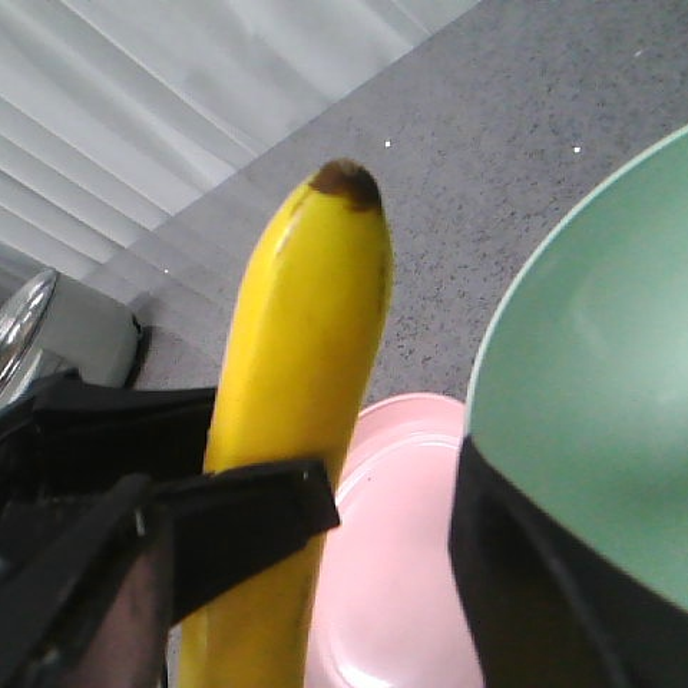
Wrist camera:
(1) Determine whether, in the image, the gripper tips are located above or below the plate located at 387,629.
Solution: above
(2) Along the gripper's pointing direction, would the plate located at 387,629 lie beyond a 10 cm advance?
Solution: yes
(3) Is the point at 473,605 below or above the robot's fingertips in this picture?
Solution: below
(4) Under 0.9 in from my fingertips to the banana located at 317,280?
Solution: no
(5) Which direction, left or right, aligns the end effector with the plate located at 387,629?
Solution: right
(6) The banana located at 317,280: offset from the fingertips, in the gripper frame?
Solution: right by 0.2 cm; up by 2.8 cm; forward by 4.6 cm
